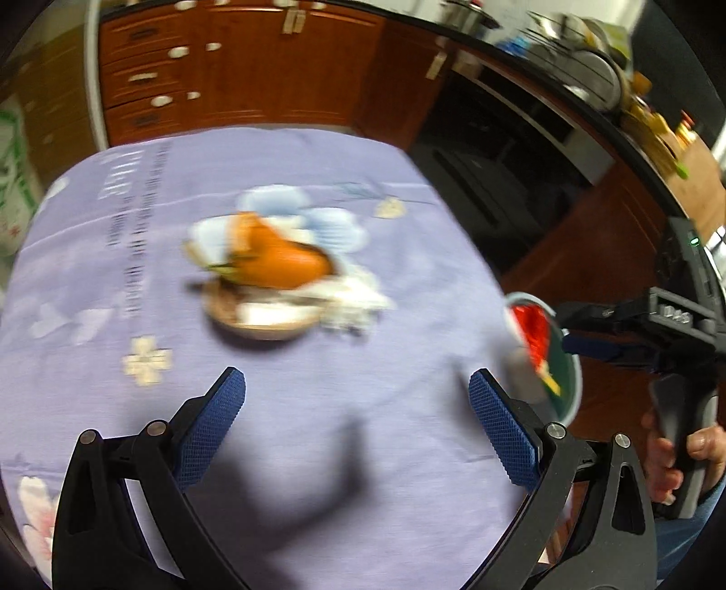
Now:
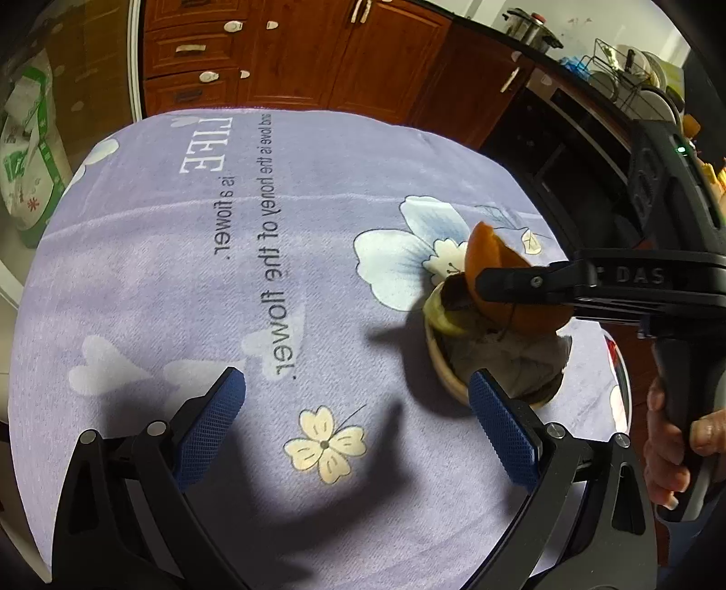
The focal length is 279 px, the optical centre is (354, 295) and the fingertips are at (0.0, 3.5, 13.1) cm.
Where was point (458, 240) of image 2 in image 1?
[289, 215]
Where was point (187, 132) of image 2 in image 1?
[108, 167]
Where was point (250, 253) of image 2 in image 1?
[128, 245]
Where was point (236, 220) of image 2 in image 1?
[125, 225]
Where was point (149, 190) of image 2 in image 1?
[78, 214]
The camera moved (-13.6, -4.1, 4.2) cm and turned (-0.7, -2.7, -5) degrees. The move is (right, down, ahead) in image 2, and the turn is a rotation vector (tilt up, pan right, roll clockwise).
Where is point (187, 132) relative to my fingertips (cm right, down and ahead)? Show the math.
In image 1: (108, 167)
Lens distortion: too large to triangulate
Depth ≈ 20.5 cm
Right of the camera ≈ -16.7 cm
Down from the camera ≈ -16.2 cm
From the fingertips = (right, down, depth) - fingertips = (-16.7, -16.2, 20.5) - (0.0, 3.5, 13.1) = (-16.7, -19.7, 7.4) cm
Between the fingers? no
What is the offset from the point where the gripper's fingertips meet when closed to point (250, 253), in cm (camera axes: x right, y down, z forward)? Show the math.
In image 1: (128, 245)
Lens distortion: too large to triangulate
Depth ≈ 16.2 cm
Right of the camera ≈ -6.4 cm
Down from the camera ≈ -2.6 cm
From the fingertips = (right, down, depth) - fingertips = (-6.4, -2.6, 16.2) - (0.0, 3.5, 13.1) = (-6.4, -6.1, 3.1) cm
Between the fingers? no
